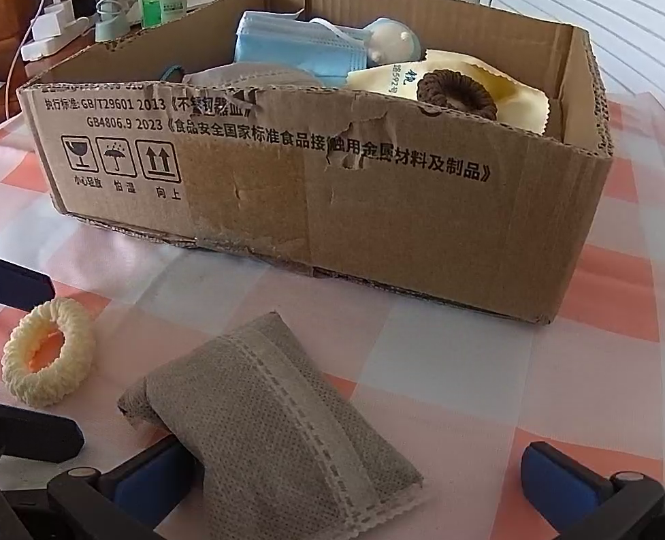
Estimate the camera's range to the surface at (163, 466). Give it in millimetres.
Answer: 111 millimetres
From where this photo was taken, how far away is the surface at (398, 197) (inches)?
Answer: 6.6 inches
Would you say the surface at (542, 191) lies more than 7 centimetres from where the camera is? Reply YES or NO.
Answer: YES
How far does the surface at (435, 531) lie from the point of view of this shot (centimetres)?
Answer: 12.8 centimetres
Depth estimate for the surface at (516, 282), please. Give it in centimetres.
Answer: 17.2 centimetres
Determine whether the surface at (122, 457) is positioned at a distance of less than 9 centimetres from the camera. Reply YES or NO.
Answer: NO
